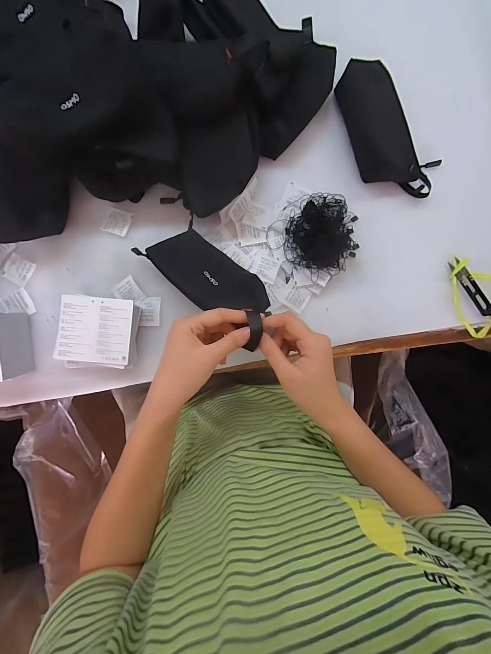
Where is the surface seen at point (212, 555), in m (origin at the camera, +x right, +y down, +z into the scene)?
(-0.027, 0.187, 0.231)

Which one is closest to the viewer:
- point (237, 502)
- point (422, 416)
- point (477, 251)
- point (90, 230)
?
point (237, 502)

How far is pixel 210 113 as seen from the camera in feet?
1.19

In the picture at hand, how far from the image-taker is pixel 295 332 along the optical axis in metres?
0.28

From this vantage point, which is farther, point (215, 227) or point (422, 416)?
point (422, 416)

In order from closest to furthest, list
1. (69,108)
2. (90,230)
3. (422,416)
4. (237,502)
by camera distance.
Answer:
1. (237,502)
2. (69,108)
3. (90,230)
4. (422,416)

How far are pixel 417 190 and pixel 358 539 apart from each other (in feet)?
1.54

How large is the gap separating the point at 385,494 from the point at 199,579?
0.21m

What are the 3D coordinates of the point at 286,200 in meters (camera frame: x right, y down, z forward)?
(0.063, -0.197, 0.440)

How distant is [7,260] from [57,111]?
0.735 feet

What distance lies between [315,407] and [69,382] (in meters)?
0.36

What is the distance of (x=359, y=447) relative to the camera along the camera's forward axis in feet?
1.02

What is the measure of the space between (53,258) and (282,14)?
2.679 ft

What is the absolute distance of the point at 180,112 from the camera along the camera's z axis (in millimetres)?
353

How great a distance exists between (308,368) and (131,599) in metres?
0.25

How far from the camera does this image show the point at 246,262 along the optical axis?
16.79 inches

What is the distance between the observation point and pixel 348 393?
528mm

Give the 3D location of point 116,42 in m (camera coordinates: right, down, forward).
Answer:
(-0.142, -0.314, 0.312)

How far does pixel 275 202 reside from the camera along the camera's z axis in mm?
439

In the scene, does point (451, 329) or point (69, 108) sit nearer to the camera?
point (69, 108)

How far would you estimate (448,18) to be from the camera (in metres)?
0.53

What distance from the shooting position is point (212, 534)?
0.25 m

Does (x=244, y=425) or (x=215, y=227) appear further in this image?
(x=215, y=227)
